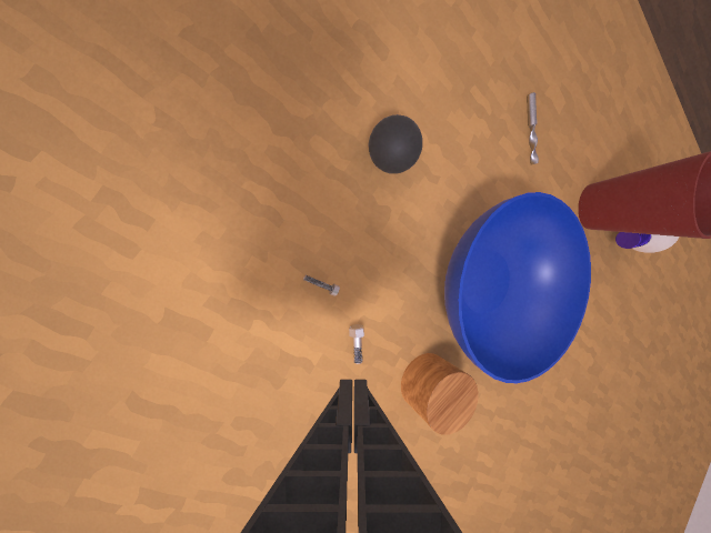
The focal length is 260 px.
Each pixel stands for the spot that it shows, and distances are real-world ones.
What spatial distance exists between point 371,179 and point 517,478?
42.2cm

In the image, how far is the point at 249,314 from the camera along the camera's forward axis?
201 mm

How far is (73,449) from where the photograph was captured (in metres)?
0.169

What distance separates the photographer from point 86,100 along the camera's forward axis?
15.5 centimetres

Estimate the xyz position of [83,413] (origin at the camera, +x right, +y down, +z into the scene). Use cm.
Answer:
(-17.5, 9.5, 16.9)

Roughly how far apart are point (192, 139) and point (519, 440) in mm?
475

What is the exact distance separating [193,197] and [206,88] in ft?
0.241

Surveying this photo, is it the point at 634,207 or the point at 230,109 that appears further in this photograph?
the point at 634,207

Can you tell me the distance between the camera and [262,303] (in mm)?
204

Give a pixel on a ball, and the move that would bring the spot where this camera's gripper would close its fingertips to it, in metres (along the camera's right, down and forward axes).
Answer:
(396,143), offset (0.031, -0.159, 0.043)

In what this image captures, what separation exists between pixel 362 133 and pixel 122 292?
21.0 cm

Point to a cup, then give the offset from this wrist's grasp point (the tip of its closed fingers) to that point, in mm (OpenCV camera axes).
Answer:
(653, 200), offset (307, -137, 122)

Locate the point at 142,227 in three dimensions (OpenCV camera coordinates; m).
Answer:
(-0.139, -0.026, 0.171)

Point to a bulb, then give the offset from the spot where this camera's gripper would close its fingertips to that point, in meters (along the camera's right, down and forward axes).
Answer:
(644, 241), offset (0.373, -0.102, 0.190)

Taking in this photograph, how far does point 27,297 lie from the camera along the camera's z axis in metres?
0.154

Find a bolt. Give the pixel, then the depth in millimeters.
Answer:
[357,341], 226 millimeters

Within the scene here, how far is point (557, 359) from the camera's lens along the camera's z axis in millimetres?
261

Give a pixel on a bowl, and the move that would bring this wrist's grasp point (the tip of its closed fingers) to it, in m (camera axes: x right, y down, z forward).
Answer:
(519, 287), offset (0.190, -0.046, 0.155)

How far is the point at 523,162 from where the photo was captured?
294mm

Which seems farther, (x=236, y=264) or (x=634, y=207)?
(x=634, y=207)

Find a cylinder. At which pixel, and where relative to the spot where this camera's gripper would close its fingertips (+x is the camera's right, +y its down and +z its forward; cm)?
[439, 393], offset (7.3, 3.9, 7.7)

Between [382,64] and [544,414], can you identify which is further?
[544,414]

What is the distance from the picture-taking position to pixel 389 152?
0.194 metres
